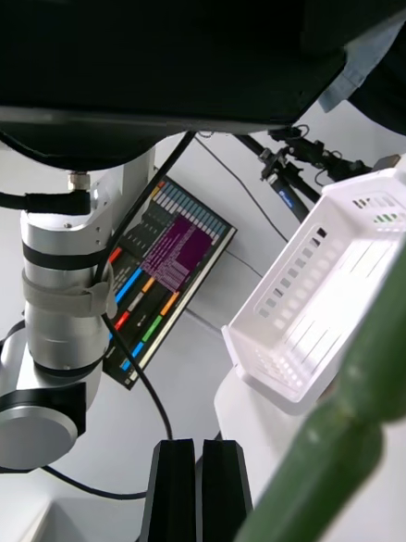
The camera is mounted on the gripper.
The point at (59,415) is how far from the point at (15,507), in feet? Round it.
A straight line from the point at (15,507) to the point at (59,415) would be 9 ft long.
How much further away from here is the point at (15,507) than the point at (59,415), in feet? Round it.
The camera's distance to the point at (15,507) is greater than its distance to the point at (59,415) by 7 ft.
Estimate, in the real 3D scene, the distance from the point at (118,431) to the point at (43,491). I need it in feet. Round it.
Going straight from the point at (118,431) to the point at (43,491) covers 2 ft.
Tell me how far into the scene the point at (307,189) sits, measured from the camera. I need it in feet. Round it.
In this image, the depth of the point at (307,189) is roughly 4 ft.
Which sits closer to the camera, the point at (118,431) or the point at (140,285), in this frame?
Between the point at (118,431) and the point at (140,285), the one that comes first in depth is the point at (140,285).
